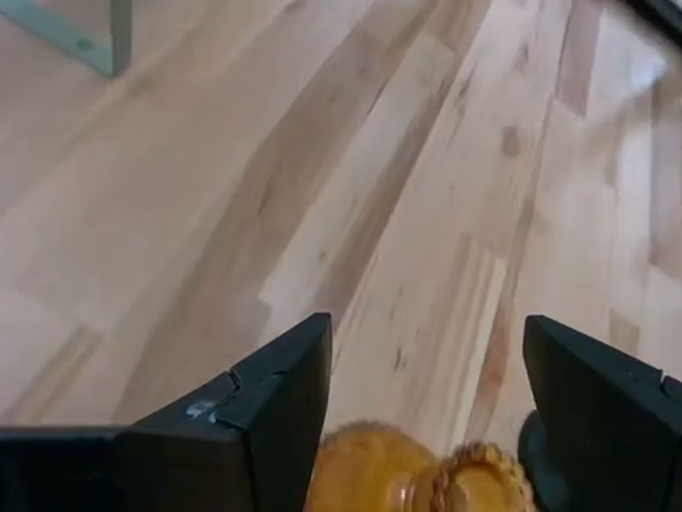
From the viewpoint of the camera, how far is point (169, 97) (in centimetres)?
26.5

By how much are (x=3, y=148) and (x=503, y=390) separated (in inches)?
11.31

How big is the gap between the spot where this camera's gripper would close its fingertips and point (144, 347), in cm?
15.0

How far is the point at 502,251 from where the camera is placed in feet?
1.033

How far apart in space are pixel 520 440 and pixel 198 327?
0.192m

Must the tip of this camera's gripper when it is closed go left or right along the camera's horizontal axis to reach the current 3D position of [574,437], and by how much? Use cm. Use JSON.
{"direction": "right", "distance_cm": 2.0}

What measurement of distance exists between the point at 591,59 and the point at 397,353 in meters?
0.423

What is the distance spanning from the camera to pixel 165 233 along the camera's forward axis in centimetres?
23.4

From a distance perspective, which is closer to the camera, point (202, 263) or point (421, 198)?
point (202, 263)

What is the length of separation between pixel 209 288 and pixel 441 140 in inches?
7.84

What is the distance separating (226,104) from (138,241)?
9.9 cm

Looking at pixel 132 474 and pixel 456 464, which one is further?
pixel 456 464

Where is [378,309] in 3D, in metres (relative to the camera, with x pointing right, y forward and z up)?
(0.022, 0.261, -0.030)

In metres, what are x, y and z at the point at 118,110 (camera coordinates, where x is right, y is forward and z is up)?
(-0.115, 0.250, 0.076)

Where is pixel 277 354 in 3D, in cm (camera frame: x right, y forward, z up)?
(-1.1, 8.2, -1.7)

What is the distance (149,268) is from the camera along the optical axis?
22.6 centimetres

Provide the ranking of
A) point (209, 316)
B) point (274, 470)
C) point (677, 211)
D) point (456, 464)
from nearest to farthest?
point (274, 470) < point (456, 464) < point (209, 316) < point (677, 211)

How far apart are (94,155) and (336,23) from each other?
0.647 ft

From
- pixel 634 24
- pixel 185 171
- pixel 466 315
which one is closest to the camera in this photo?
pixel 185 171

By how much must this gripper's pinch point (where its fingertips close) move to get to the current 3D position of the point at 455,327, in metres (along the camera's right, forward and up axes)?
(0.049, 0.168, -0.024)

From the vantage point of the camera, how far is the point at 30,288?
0.672 ft

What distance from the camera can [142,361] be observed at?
209mm

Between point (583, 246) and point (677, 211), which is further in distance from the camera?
point (677, 211)

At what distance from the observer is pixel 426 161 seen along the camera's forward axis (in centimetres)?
32.0

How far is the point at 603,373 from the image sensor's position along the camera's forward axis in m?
0.069

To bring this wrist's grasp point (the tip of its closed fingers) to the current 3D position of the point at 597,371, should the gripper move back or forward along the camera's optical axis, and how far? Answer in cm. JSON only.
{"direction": "back", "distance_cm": 3.8}

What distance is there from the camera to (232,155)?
26.5 centimetres
